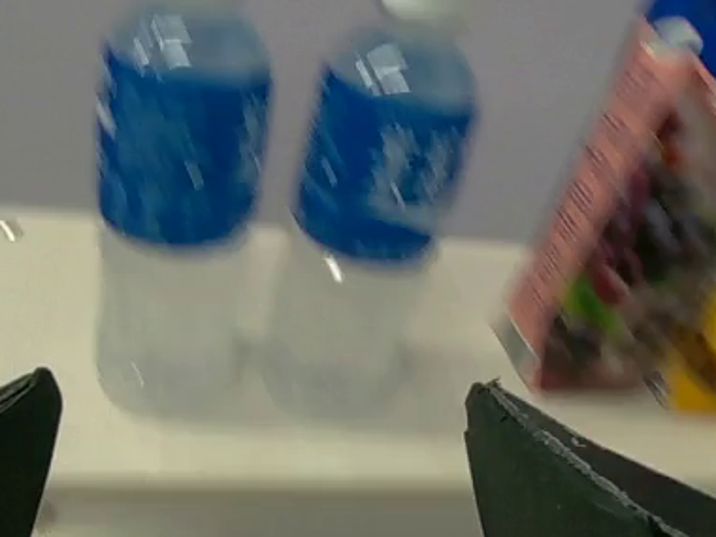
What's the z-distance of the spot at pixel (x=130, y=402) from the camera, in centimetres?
~32.9 cm.

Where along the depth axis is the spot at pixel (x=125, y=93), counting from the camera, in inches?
~9.8 in.

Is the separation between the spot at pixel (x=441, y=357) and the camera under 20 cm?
Nope.

